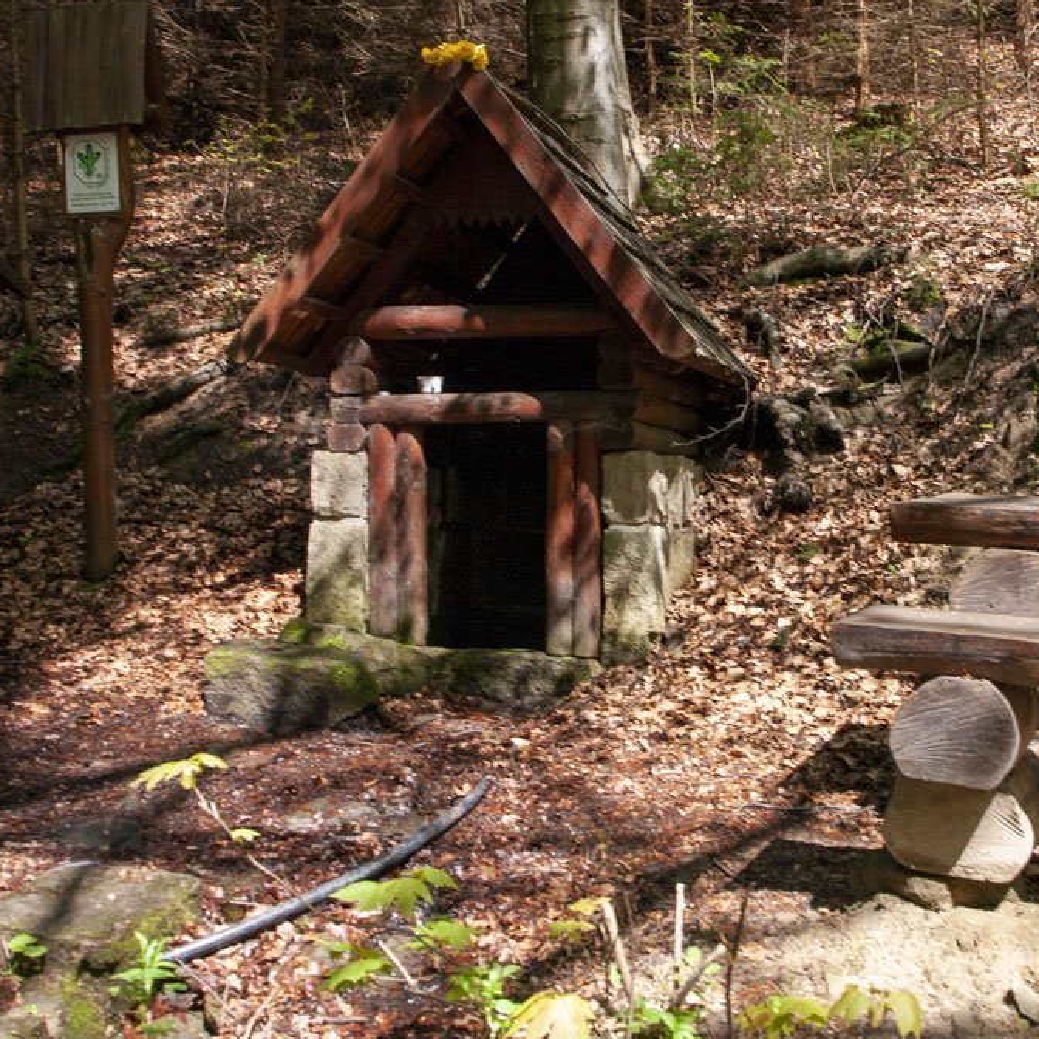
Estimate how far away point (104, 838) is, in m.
4.523
